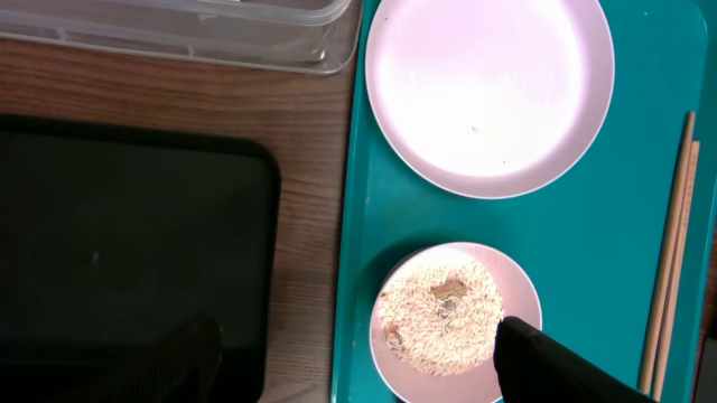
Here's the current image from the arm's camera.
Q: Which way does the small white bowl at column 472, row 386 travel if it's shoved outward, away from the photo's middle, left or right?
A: right
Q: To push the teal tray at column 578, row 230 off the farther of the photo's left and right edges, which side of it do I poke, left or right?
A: right
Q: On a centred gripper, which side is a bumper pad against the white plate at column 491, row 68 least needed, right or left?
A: left
